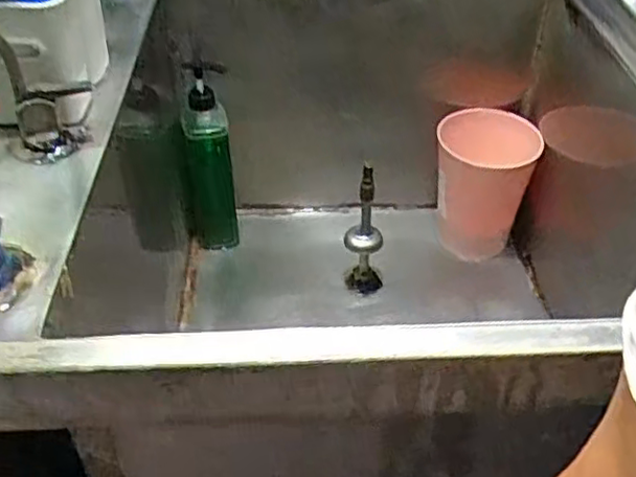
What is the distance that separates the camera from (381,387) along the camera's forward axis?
40.5 centimetres

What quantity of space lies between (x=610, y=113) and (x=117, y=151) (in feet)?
2.15

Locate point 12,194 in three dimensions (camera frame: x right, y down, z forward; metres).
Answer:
(-0.231, -0.034, 0.547)

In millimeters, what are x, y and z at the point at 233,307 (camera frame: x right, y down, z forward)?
(-120, 98, 1017)

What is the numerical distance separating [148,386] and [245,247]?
69.7 centimetres

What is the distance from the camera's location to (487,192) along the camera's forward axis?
99.7 cm

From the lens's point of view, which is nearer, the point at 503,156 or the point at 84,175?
the point at 84,175

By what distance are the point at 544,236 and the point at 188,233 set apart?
1.705 feet

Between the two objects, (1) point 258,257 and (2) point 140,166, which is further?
(1) point 258,257

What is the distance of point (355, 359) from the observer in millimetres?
389

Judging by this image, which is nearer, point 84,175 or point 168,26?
point 84,175

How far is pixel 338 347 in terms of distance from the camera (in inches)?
15.82

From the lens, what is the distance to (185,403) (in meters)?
0.41

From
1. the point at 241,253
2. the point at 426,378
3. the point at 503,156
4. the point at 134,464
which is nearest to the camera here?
the point at 426,378

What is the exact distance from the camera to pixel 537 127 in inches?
39.29

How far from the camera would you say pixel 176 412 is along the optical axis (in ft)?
1.35

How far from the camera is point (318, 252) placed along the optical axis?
3.635ft

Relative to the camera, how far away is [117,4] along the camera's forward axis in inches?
33.86

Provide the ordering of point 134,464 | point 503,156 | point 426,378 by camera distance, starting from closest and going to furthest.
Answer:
point 426,378
point 134,464
point 503,156

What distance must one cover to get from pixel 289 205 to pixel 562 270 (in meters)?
0.44

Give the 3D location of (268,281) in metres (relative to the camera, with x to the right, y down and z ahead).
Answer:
(-0.074, 0.065, 1.065)

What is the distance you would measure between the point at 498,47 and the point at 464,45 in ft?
0.26

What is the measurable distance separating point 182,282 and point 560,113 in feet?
1.92
